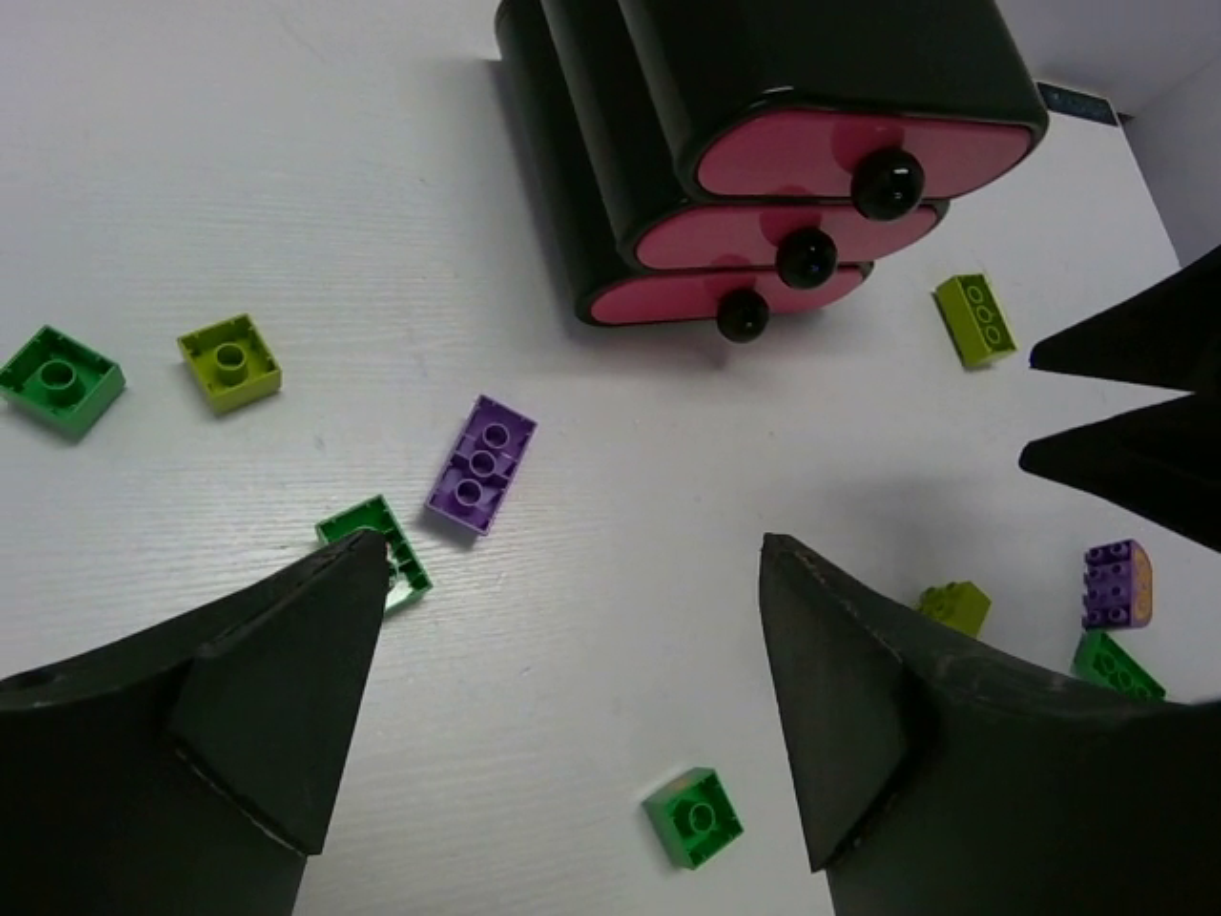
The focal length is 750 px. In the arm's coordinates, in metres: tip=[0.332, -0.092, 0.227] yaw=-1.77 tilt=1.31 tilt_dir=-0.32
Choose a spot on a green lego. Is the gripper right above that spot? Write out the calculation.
Green lego: pixel (58, 380)
Going straight down, the gripper lands at: (398, 675)
Offset right in the image ≈ -0.154 m
Offset up in the image ≈ 0.109 m
Image right, in the arm's axes = (cos(yaw), sin(yaw)) = (cos(-1.77), sin(-1.77)) = (-0.198, -0.980)
Image up, in the arm's axes = (-sin(yaw), cos(yaw)) = (0.980, -0.198)
Move = offset right × image right + offset up × image up = -0.154 × (-0.198, -0.980) + 0.109 × (0.980, -0.198) = (0.137, 0.129) m
New position = tip + move = (0.332, -0.092) + (0.137, 0.129) = (0.469, 0.037) m
Length of the move = √(0.137² + 0.129²) = 0.188 m
Lined up (within 0.02 m)? 0.188 ≥ 0.02, so no
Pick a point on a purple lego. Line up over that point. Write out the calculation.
Purple lego: pixel (481, 468)
Going straight down, the gripper lands at: (398, 675)
Offset right in the image ≈ 0.028 m
Offset up in the image ≈ 0.099 m
Image right, in the arm's axes = (cos(yaw), sin(yaw)) = (cos(-1.77), sin(-1.77)) = (-0.198, -0.980)
Image up, in the arm's axes = (-sin(yaw), cos(yaw)) = (0.980, -0.198)
Move = offset right × image right + offset up × image up = 0.028 × (-0.198, -0.980) + 0.099 × (0.980, -0.198) = (0.091, -0.047) m
New position = tip + move = (0.332, -0.092) + (0.091, -0.047) = (0.423, -0.139) m
Length of the move = √(0.091² + (-0.047)²) = 0.102 m
Lined up before moving (within 0.02 m)? 0.102 ≥ 0.02, so no
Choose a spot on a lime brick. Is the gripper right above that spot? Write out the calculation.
Lime brick: pixel (235, 371)
Going straight down, the gripper lands at: (398, 675)
Offset right in the image ≈ -0.087 m
Offset up in the image ≈ 0.123 m
Image right, in the arm's axes = (cos(yaw), sin(yaw)) = (cos(-1.77), sin(-1.77)) = (-0.198, -0.980)
Image up, in the arm's axes = (-sin(yaw), cos(yaw)) = (0.980, -0.198)
Move = offset right × image right + offset up × image up = -0.087 × (-0.198, -0.980) + 0.123 × (0.980, -0.198) = (0.138, 0.061) m
New position = tip + move = (0.332, -0.092) + (0.138, 0.061) = (0.470, -0.031) m
Length of the move = √(0.138² + 0.061²) = 0.151 m
Lined up (within 0.02 m)? 0.151 ≥ 0.02, so no
